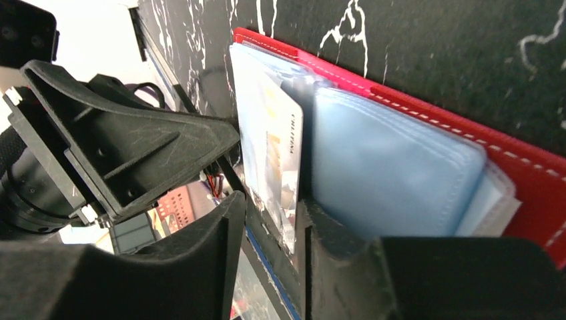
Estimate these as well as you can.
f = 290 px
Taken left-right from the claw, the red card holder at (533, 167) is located 2.3 inches right.
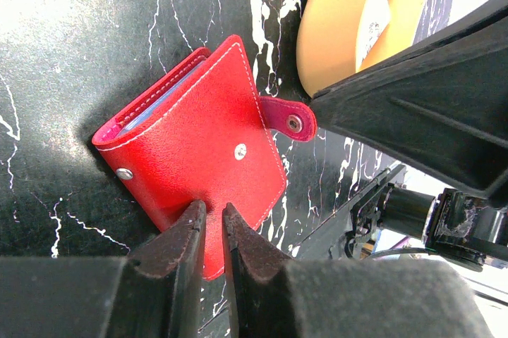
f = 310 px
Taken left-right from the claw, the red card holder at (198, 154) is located 0.2 inches left.
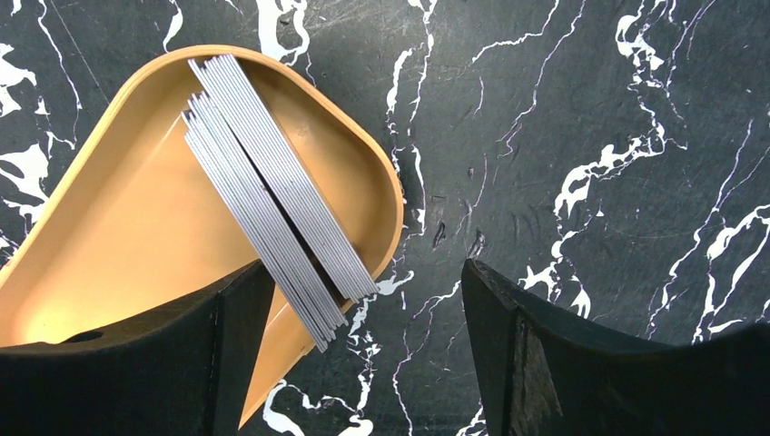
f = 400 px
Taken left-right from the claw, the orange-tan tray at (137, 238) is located 3.9 inches left.
